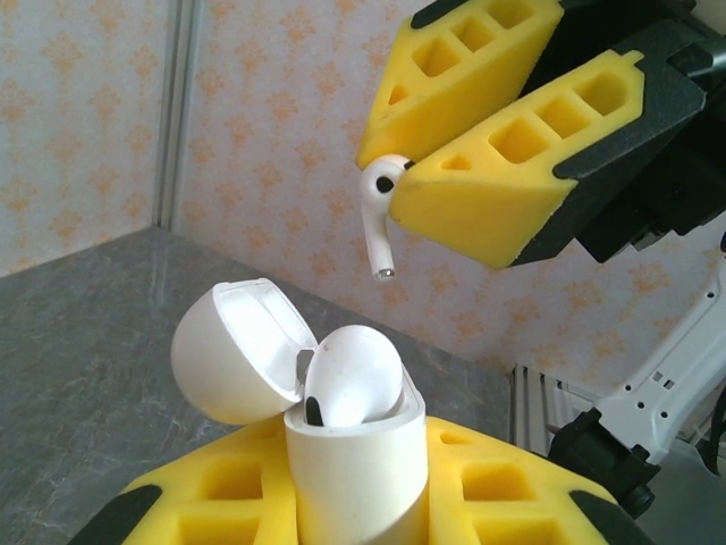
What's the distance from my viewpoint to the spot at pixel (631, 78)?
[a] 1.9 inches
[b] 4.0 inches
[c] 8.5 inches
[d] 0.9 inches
[b]
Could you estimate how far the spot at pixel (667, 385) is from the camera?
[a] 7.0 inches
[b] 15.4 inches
[b]
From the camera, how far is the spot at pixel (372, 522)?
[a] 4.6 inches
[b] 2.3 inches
[b]
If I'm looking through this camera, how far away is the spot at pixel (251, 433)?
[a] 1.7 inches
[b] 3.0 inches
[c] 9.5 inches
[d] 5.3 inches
[b]
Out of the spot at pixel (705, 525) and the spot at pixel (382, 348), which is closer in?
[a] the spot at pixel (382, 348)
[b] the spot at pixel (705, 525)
[a]
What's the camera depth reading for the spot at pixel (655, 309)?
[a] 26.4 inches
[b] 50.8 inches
[a]
